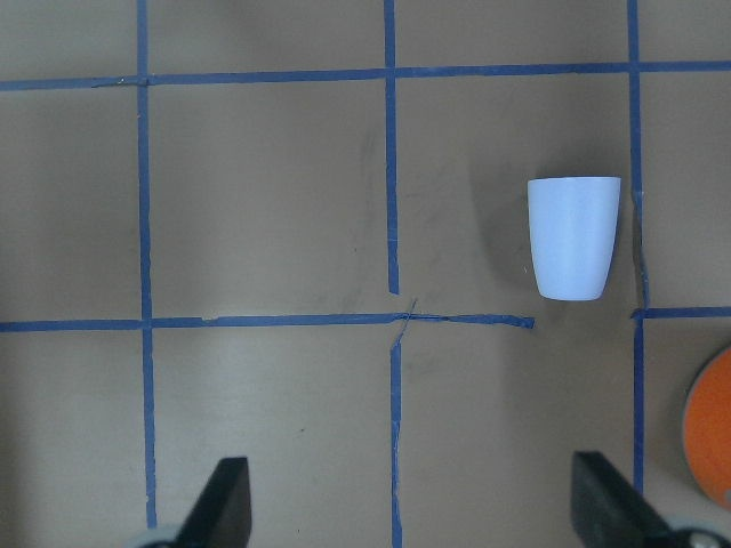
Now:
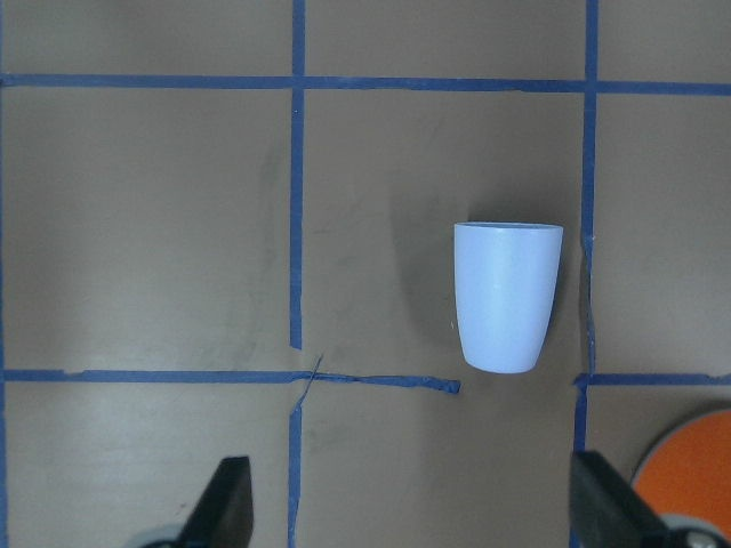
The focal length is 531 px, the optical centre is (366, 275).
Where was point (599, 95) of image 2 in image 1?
[641, 73]
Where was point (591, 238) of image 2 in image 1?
[640, 193]
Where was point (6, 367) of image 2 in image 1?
[153, 316]
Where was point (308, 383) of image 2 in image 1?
[405, 322]
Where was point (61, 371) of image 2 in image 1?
[199, 318]
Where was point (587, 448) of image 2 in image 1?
[645, 373]
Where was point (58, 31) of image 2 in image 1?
[195, 39]
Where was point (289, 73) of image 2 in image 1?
[383, 65]
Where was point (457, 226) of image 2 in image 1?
[531, 182]
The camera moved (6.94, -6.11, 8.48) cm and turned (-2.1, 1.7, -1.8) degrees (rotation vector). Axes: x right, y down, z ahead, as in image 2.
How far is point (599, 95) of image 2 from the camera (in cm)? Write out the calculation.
In image 1: (641, 73)
Lens distortion: small
Corrected for the turn = (641, 73) rotated by (2.1, -1.7, 1.8) degrees = (632, 62)
Disparity in x = 632 - 599 = 33 px
Pixels from centre = 632 - 366 = 266 px
Depth = (focal length * move right - pixels from centre * move ahead) / disparity = (531 * 6.94 - 266 * 8.48) / 33 = (3685.14 - 2255.68) / 33 = 1429.46 / 33 = 43.3 cm
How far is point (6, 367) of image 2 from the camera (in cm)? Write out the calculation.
In image 1: (153, 316)
Lens distortion: small
Corrected for the turn = (153, 316) rotated by (2.1, -1.7, 1.8) degrees = (134, 290)
Disparity in x = 134 - 6 = 128 px
Pixels from centre = 134 - 366 = -232 px
Depth = (focal length * move right - pixels from centre * move ahead) / disparity = (531 * 6.94 - (-232) * 8.48) / 128 = (3685.14 - (-1967.36)) / 128 = 5652.5 / 128 = 44.2 cm
